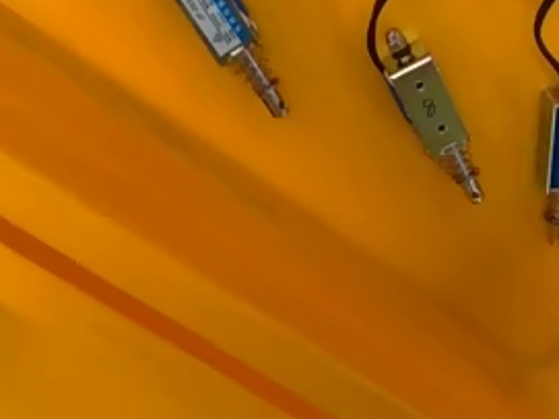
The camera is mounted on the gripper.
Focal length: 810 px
is the small metal-tipped connector located at column 415, row 81 thinner than 28mm across
Return a boolean. True
